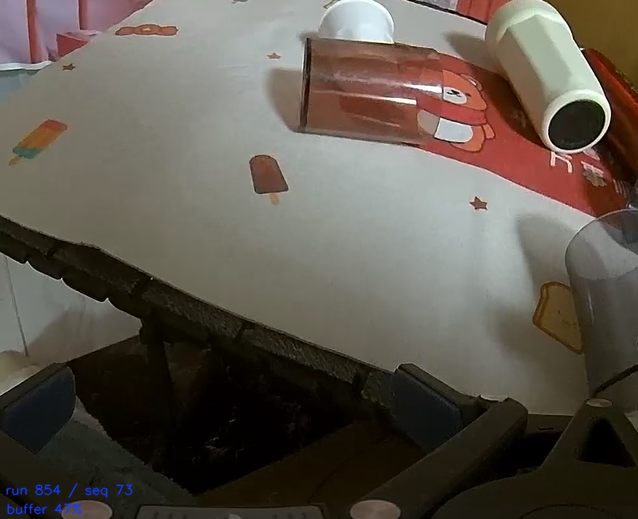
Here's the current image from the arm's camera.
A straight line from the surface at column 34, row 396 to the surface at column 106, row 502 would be 5.8 centimeters long.
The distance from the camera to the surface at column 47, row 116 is 31.0 centimeters.
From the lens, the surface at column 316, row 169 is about 31.0 centimeters away.
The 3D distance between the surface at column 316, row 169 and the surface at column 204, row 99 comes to 10.8 centimeters.
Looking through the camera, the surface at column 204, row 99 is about 34.5 centimeters away.
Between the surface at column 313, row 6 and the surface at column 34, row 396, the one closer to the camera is the surface at column 34, row 396.
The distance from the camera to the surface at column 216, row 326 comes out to 23.1 centimeters.
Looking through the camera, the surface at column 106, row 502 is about 5.9 centimeters away.
